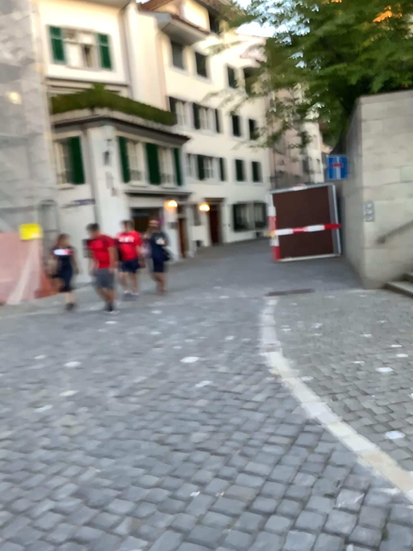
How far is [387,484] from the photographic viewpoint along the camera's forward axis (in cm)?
238

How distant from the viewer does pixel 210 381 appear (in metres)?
4.20

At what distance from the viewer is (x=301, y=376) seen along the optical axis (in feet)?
13.4

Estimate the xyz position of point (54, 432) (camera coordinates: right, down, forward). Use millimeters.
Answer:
(-1090, 1171, 3311)

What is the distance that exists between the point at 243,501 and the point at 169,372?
92.2 inches

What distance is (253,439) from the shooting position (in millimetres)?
2973

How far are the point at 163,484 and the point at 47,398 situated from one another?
6.29 ft

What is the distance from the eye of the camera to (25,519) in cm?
231

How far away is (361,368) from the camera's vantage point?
4066 millimetres

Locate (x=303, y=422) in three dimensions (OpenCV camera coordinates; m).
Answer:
(0.67, 1.05, 3.18)

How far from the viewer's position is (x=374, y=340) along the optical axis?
4801 millimetres

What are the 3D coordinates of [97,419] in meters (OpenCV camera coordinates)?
(-0.82, 1.14, 3.49)

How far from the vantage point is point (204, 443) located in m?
2.95

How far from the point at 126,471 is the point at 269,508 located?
0.89 metres

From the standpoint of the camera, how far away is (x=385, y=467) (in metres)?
2.53
